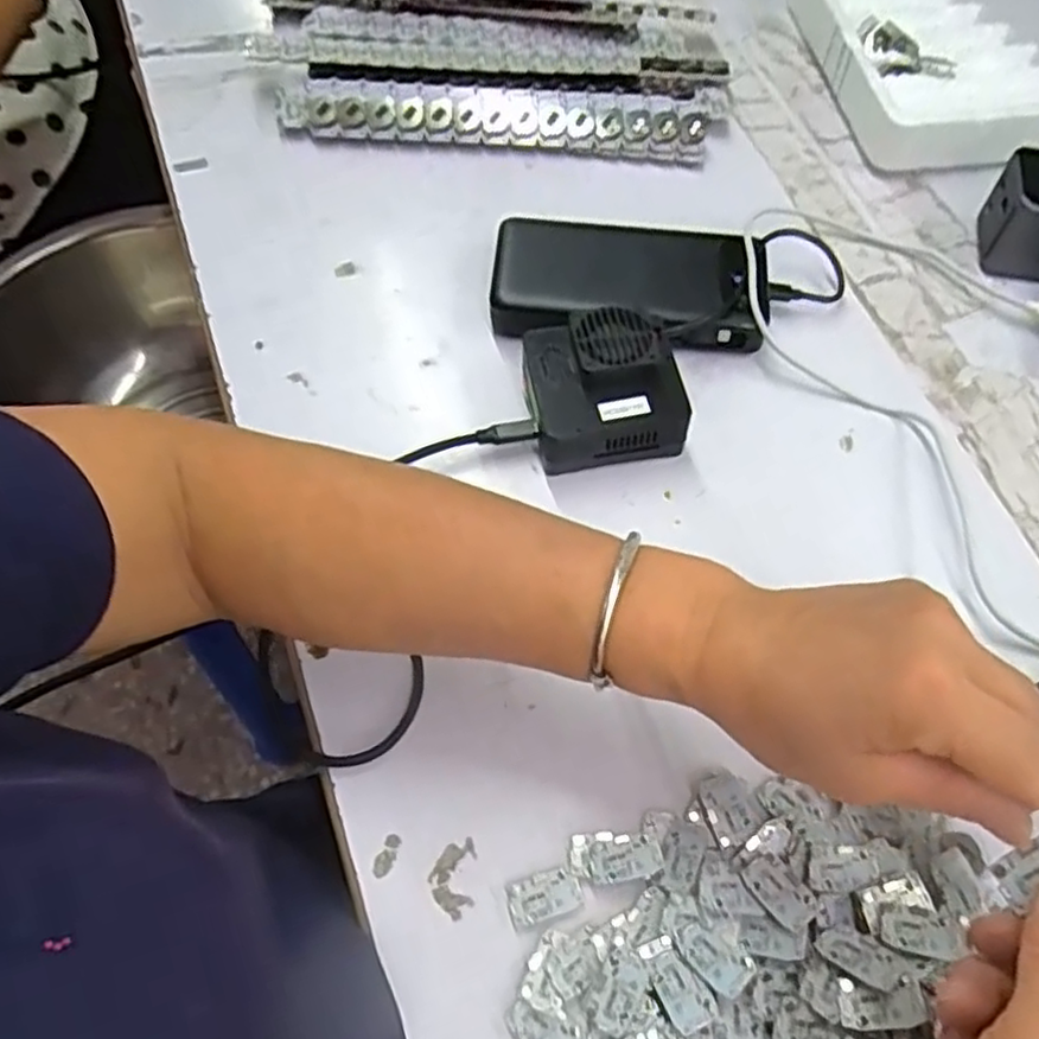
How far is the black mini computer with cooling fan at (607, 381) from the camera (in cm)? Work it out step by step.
Edge pixels: (528, 405), (682, 379)
Physical size ≈ 8.3 cm
Size in the image = √((682 - 528)² + (405 - 379)²) = 156 px
Focal length ≈ 780 px
Depth = focal length · physical size / size in the image = 780 · 8.3 / 156 = 41.5 cm
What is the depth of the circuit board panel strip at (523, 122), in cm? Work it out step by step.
Edge pixels: (279, 106), (709, 133)
Physical size ≈ 28.0 cm
Size in the image = √((709 - 279)² + (133 - 106)²) = 431 px
Depth = focal length · physical size / size in the image = 780 · 28.0 / 431 = 50.7 cm
